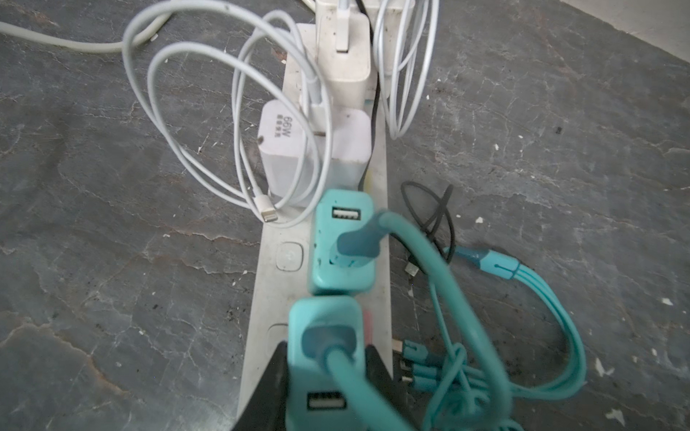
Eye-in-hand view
Query: The spot at (289,249) or the spot at (546,289): which one is farther away from the camera? Reply in plain English.
Result: Depth comparison of the spot at (289,249) and the spot at (546,289): the farther is the spot at (546,289).
Query: What is the distance between the camera and the spot at (132,122)? Reply in plain English.
Result: The spot at (132,122) lies at roughly 192 mm from the camera.
Query: Given the spot at (348,122) and the spot at (179,110), return the one closer to the camera. Reply in plain English.
Result: Between the spot at (348,122) and the spot at (179,110), the one closer to the camera is the spot at (348,122).
Query: Which is nearer in depth, the spot at (559,109) or the spot at (71,180)? Reply in plain English.
Result: Comparing the spot at (559,109) with the spot at (71,180), the nearer to the camera is the spot at (71,180).
